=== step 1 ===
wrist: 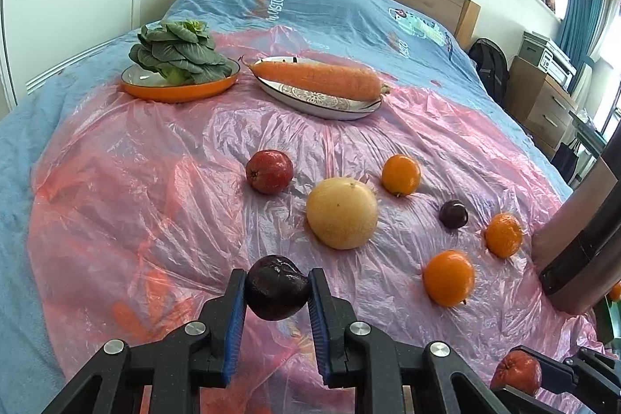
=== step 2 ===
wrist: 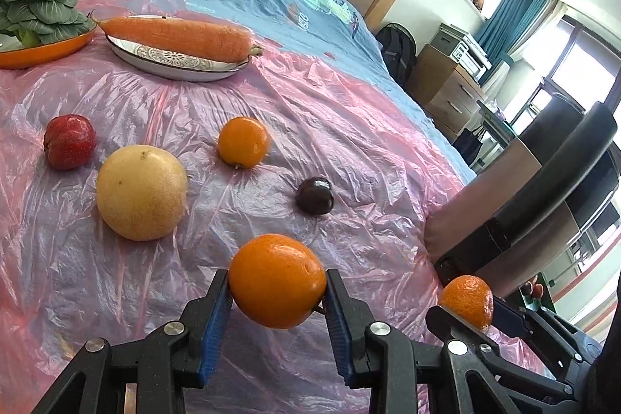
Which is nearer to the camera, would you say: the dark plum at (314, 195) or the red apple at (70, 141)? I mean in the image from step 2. red apple
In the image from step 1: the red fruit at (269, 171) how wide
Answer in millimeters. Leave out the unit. 36
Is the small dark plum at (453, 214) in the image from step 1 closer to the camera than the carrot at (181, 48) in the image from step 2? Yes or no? yes
